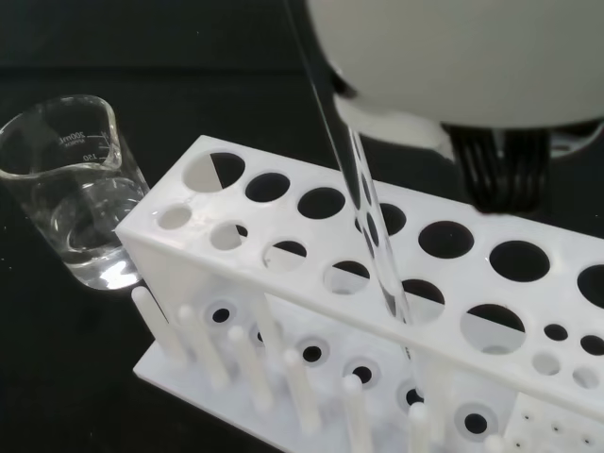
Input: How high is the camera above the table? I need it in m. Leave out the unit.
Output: 0.274
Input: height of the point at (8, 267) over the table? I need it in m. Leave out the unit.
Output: 0.000
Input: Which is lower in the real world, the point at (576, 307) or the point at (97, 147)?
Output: point at (97, 147)
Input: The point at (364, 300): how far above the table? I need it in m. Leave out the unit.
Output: 0.092
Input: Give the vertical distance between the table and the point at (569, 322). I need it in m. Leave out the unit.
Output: 0.091
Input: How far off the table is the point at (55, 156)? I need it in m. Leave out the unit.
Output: 0.067
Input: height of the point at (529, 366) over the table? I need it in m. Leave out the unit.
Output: 0.092
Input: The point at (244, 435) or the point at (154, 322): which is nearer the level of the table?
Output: point at (244, 435)
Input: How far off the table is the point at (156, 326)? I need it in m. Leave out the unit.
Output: 0.048
